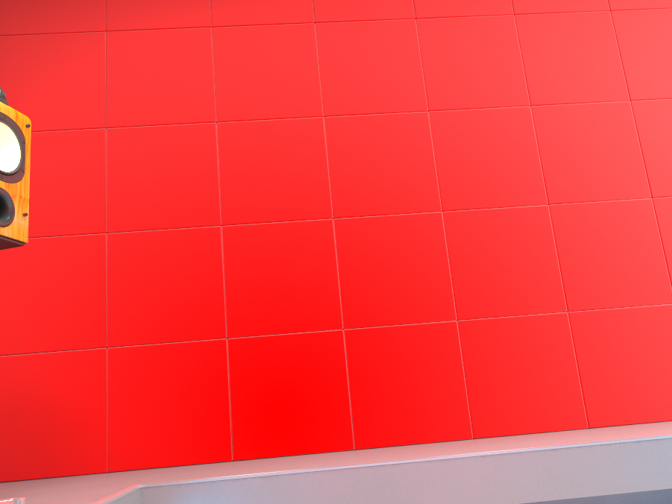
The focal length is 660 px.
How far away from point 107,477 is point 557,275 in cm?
204

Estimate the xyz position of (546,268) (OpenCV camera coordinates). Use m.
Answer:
(0.94, 0.08, 3.00)

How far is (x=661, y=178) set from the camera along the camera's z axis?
315 cm

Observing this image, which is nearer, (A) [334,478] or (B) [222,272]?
(A) [334,478]

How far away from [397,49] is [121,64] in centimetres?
132

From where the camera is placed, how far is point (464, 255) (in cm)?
298

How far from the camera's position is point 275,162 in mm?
3017

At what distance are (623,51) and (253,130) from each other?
6.17 ft

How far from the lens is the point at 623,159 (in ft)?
10.4

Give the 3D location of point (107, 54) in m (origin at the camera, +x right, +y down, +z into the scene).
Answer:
(-1.08, -0.93, 3.08)

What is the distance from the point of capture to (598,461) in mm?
2015

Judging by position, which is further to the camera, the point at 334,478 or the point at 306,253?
the point at 306,253

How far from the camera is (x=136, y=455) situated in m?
2.66

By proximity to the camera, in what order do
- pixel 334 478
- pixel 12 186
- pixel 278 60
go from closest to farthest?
pixel 12 186, pixel 334 478, pixel 278 60

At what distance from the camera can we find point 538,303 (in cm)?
295

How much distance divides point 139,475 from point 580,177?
2.30 metres

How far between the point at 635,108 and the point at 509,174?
741 millimetres

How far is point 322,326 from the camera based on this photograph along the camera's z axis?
9.34 ft

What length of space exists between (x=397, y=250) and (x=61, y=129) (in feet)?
5.30

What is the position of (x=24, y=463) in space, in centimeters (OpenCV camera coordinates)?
(-124, 84, 262)

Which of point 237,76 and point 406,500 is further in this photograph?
point 237,76

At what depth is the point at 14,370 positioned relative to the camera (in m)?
2.70

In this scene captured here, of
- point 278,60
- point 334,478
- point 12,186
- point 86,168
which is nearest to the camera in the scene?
point 12,186
